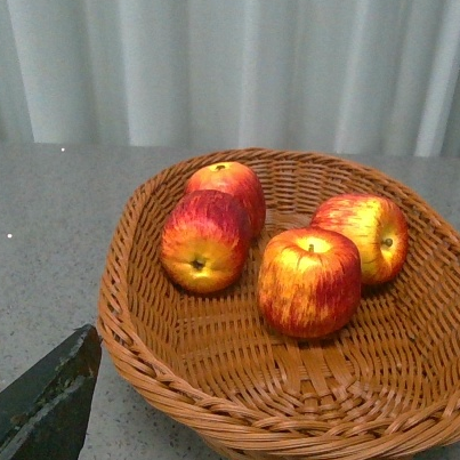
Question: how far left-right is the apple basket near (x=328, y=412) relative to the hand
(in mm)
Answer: 39 to the right

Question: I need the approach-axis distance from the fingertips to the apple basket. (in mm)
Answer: 92

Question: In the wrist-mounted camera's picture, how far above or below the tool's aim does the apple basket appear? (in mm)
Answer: 142 down

